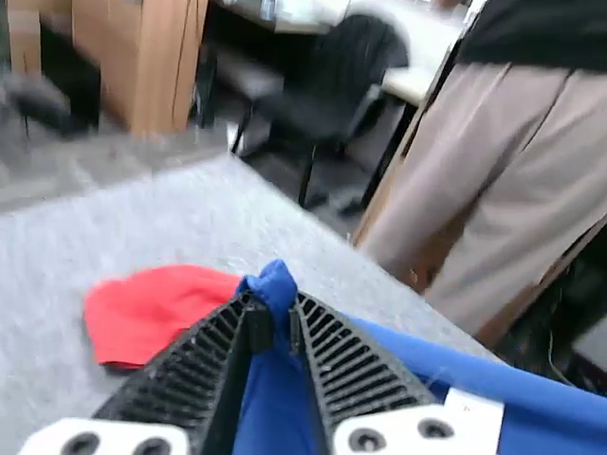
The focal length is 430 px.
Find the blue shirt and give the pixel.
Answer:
(274, 284)

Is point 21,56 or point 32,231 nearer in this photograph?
point 32,231

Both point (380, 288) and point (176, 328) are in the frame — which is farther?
point (380, 288)

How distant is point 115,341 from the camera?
41.5 centimetres

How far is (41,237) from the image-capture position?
0.507 m

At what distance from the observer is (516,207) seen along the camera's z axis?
671mm

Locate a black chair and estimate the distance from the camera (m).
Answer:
(332, 95), 1.729 m

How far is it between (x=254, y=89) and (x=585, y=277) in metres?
1.374

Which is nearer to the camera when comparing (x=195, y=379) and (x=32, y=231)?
(x=195, y=379)

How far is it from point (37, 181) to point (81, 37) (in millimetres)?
773

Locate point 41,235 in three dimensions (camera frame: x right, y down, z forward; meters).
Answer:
(-0.295, 0.015, 0.509)

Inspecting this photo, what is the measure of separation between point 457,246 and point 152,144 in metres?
1.551

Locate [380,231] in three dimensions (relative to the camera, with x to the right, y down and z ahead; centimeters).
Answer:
(17.7, 1.8, 85.6)

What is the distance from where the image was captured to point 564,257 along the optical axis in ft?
2.331

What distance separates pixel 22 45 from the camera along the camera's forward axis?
6.266 ft

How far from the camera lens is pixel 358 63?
63.10 inches

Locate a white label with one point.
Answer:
(472, 415)

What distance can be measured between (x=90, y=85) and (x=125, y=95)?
0.458ft

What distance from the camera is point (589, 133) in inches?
22.07

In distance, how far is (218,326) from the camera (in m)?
0.111
